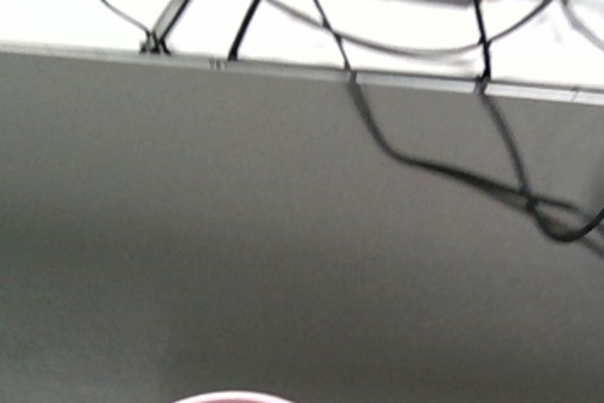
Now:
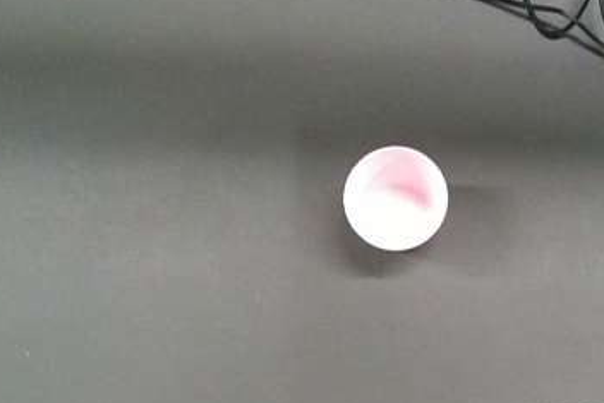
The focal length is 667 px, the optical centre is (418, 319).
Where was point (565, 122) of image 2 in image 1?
[574, 366]
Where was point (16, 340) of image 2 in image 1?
out of view
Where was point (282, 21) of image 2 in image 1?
[167, 187]
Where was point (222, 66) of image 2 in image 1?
[69, 245]
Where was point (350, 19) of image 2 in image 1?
[268, 193]
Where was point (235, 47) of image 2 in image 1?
[93, 219]
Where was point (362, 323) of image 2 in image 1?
out of view
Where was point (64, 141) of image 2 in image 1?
out of view
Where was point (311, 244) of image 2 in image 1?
out of view
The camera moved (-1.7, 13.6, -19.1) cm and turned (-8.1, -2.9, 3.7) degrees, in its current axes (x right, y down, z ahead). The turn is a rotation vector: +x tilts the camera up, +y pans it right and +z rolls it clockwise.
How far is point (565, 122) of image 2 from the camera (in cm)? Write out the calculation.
Same point in image 1: (574, 366)
Lens distortion: small
Corrected for the turn = (574, 366) rotated by (8.1, 2.9, -3.7) degrees = (610, 260)
Disparity in y = 260 − 122 = 138 px
Pixels from centre = 260 − 319 = -59 px
Depth = (focal length × move down − pixels from centre × move ahead) / disparity = (667 × 13.6 − (-59) × (-19.1)) / 138 = (9071.2 − 1126.9) / 138 = 7944.3 / 138 = 57.6 cm
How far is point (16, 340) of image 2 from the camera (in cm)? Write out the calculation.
Same point in image 1: out of view, so can't triangulate
Depth ≈ 58.1 cm
